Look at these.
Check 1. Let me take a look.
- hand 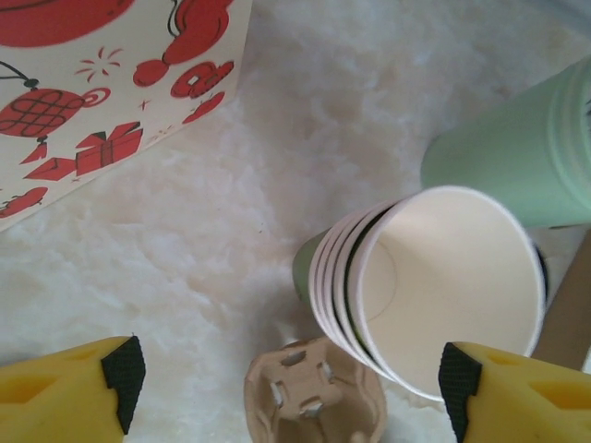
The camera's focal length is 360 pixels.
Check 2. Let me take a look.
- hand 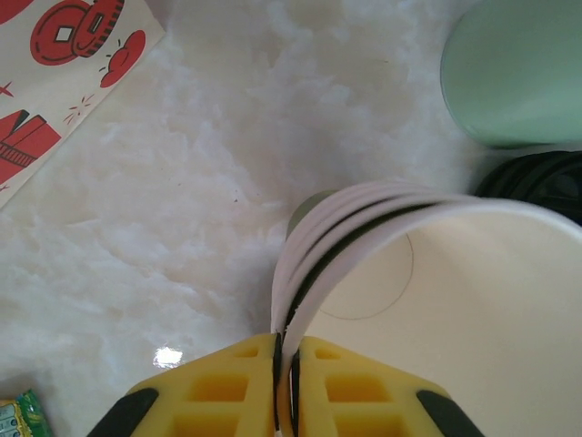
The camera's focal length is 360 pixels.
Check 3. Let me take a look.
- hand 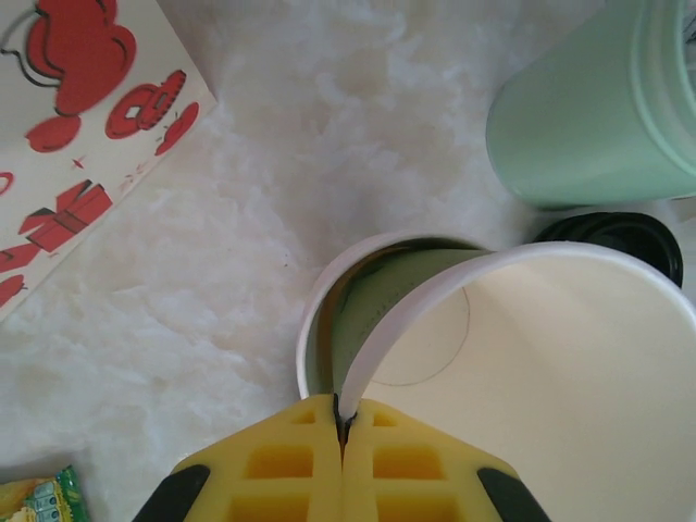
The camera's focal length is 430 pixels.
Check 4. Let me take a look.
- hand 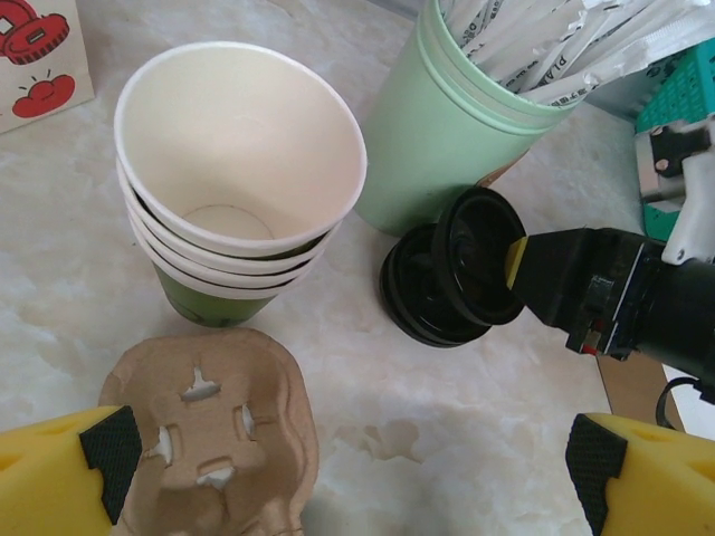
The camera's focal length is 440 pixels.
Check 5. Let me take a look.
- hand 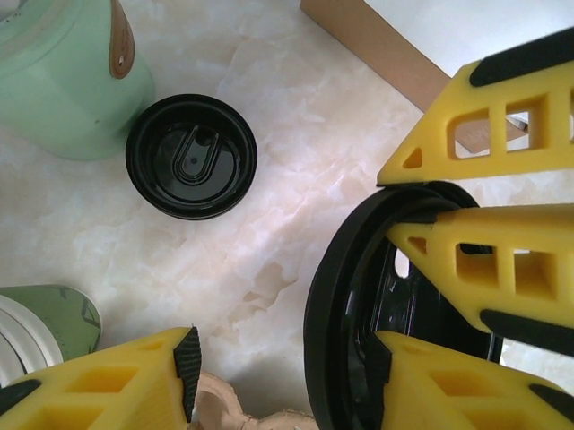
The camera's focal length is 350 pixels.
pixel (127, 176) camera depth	27.3 centimetres
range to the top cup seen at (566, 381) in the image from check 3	12.9 centimetres
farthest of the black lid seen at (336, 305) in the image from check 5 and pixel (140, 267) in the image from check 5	pixel (140, 267) in the image from check 5
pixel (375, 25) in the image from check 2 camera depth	23.7 centimetres
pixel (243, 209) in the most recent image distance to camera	28.5 centimetres
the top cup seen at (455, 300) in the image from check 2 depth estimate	13.7 centimetres
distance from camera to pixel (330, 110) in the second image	24.3 centimetres
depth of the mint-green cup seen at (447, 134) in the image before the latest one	25.5 centimetres
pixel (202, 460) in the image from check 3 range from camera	6.6 centimetres
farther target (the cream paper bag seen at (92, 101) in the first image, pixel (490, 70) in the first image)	pixel (490, 70) in the first image
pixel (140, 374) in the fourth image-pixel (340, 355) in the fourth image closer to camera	pixel (140, 374) in the fourth image
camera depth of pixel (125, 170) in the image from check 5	27.3 centimetres
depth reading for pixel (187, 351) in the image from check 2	26.2 centimetres
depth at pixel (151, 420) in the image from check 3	29.4 centimetres
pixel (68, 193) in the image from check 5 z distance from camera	26.6 centimetres
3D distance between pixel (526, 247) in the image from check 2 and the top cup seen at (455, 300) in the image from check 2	4.5 centimetres
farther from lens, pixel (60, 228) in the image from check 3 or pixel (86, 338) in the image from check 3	pixel (86, 338) in the image from check 3
